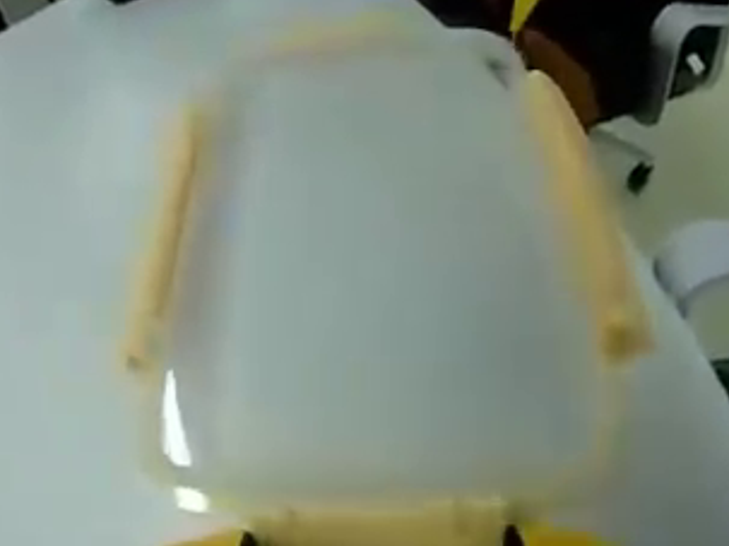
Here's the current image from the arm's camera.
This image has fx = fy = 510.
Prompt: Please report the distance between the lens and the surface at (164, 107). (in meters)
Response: About 0.224 meters

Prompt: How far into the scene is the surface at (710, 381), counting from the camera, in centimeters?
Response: About 13.3 centimeters

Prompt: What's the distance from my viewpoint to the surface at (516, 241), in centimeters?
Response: About 16.6 centimeters

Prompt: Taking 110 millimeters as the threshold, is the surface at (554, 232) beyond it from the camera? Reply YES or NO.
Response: YES

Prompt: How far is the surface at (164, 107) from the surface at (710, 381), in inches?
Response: About 10.0 inches

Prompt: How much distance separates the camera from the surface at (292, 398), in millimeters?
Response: About 143 millimeters

